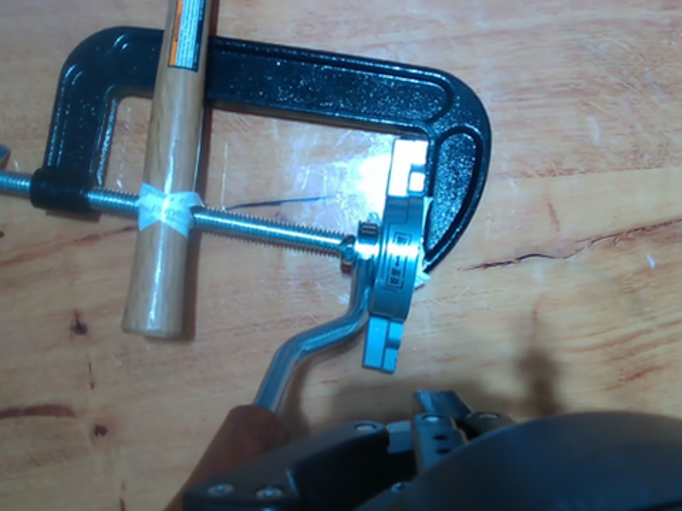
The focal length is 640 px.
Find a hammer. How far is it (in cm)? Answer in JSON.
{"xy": [152, 317], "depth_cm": 39.1}
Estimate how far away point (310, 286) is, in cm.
44.3
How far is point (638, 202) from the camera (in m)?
0.429
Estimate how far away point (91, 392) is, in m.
0.451
